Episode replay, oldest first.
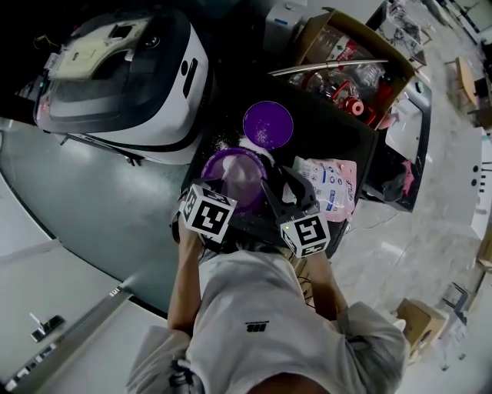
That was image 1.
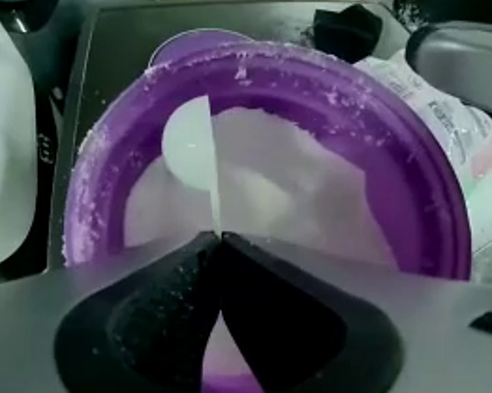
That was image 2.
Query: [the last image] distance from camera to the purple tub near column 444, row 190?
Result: 5.1 in
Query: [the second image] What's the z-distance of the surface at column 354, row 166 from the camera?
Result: 7.2 in
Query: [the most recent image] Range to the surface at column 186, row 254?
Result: 4.1 in
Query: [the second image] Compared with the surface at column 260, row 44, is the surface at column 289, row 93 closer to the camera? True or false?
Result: false
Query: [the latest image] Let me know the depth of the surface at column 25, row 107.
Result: 16.3 in
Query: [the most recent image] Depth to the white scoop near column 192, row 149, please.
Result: 5.0 in
